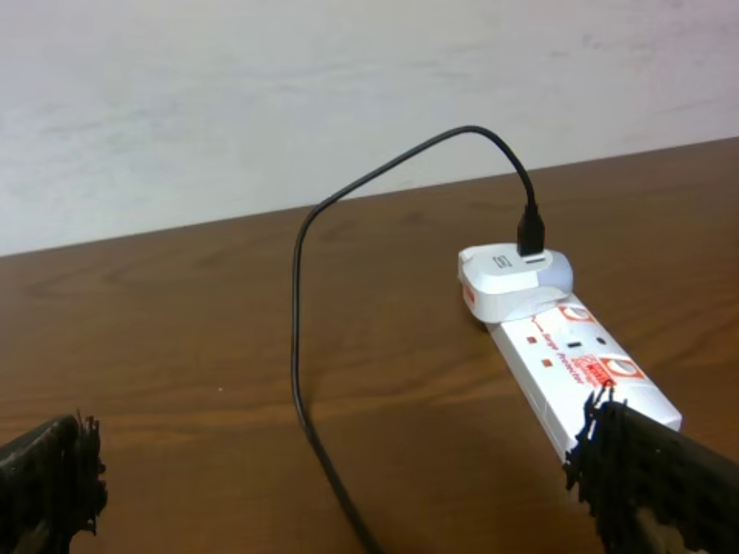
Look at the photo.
| depth at point column 575, row 130 | 24 inches. |
| more distant: point column 736, row 219 or point column 213, row 440 | Point column 736, row 219. |
| point column 397, row 37 vs point column 598, row 517 depth delta | 18 inches. |
| point column 642, row 477 camera range | 3 inches. |
| depth to point column 385, row 497 | 11 inches. |
| straight-line distance point column 385, row 497 to point column 213, row 440 | 5 inches. |
